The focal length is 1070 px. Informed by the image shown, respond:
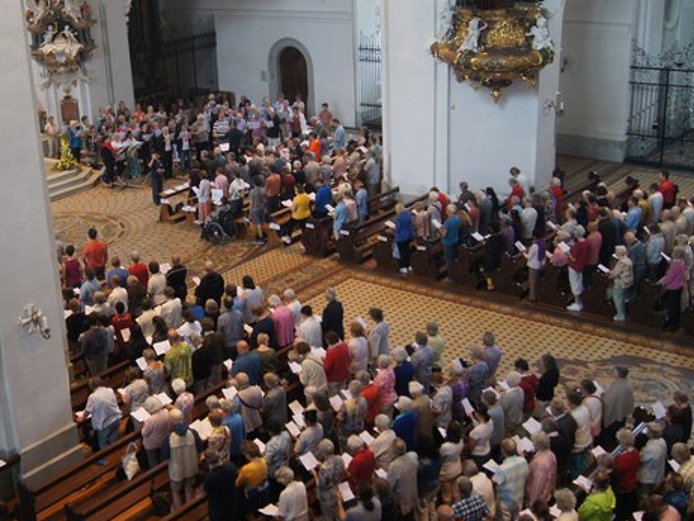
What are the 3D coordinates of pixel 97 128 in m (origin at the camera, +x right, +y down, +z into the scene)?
(-5.52, -2.91, 23.35)

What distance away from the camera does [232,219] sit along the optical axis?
1837cm

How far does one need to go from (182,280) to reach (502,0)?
7.10 m

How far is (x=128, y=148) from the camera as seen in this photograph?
71.5 feet

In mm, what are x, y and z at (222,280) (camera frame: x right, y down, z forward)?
(-1692, 275, 14421)

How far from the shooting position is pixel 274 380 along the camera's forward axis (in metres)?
10.9

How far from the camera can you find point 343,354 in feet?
39.5

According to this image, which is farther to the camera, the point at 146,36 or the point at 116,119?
the point at 146,36

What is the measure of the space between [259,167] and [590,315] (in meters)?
6.65

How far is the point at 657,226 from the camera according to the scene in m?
15.5

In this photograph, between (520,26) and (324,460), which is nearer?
(324,460)

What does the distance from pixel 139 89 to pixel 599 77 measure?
1160cm

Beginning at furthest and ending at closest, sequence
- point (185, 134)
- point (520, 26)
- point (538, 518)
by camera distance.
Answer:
point (185, 134) → point (520, 26) → point (538, 518)

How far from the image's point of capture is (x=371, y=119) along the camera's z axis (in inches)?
986

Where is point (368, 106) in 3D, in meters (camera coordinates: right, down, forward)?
(0.49, -3.61, 25.02)

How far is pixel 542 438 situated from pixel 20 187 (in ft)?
18.3

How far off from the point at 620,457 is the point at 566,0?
48.3 ft

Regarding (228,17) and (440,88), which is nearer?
(440,88)

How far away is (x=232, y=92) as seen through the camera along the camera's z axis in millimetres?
27413

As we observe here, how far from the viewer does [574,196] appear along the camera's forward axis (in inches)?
764

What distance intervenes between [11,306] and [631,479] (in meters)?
6.16

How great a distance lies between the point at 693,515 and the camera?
9603 mm

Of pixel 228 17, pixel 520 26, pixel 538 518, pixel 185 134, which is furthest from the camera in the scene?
pixel 228 17
